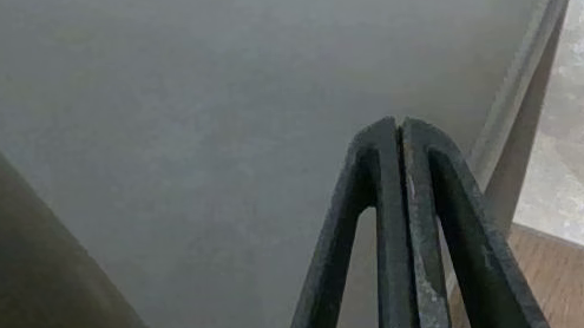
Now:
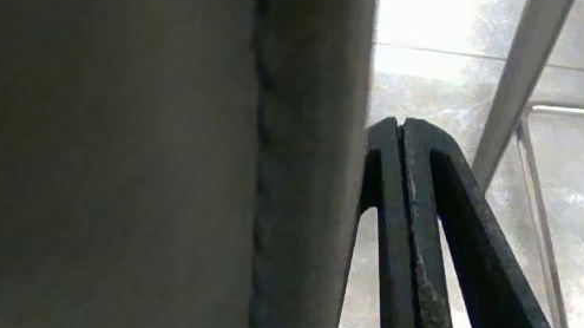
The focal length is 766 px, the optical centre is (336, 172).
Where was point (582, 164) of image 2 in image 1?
out of view
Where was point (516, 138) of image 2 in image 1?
out of view
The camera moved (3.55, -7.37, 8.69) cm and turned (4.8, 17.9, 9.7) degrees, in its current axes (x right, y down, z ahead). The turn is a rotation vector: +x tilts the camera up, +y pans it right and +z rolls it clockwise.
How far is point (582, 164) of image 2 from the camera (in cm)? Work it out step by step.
Same point in image 1: out of view, so can't triangulate
Depth by eye: about 110.3 cm
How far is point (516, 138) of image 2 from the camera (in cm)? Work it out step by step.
Same point in image 1: out of view, so can't triangulate
Depth by eye: about 113.1 cm
